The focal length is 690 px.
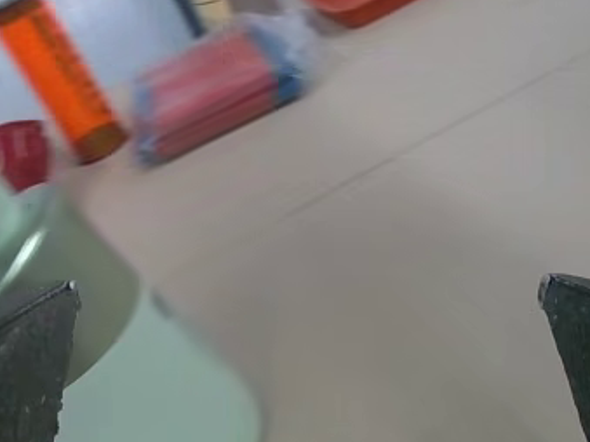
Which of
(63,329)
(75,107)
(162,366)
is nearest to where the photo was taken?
(63,329)

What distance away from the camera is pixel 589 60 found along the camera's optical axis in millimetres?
337

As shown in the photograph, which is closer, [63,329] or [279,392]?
[63,329]

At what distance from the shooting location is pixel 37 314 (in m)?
0.083

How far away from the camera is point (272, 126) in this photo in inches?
17.65

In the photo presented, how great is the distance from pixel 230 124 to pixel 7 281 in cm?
31.4

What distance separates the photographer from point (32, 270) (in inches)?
6.65

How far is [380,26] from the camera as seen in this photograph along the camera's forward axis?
0.523 metres

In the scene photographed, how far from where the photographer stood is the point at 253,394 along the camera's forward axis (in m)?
0.241

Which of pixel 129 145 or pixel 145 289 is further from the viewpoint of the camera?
pixel 129 145

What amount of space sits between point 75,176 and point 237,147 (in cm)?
15.9

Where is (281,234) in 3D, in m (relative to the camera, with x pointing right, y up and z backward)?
(-0.007, -0.007, -0.327)

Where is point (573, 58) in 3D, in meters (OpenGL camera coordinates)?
(0.138, 0.080, -0.345)

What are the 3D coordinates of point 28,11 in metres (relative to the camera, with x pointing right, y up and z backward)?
(-0.187, 0.146, -0.479)

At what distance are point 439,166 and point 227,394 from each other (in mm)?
151

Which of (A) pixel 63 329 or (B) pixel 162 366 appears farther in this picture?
(B) pixel 162 366

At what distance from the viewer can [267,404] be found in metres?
0.233

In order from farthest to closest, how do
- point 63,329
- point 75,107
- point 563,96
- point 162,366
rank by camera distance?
point 75,107 → point 563,96 → point 162,366 → point 63,329

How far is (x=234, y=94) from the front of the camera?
18.06 inches

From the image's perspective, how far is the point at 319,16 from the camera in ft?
2.015

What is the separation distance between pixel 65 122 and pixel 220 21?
0.156 meters
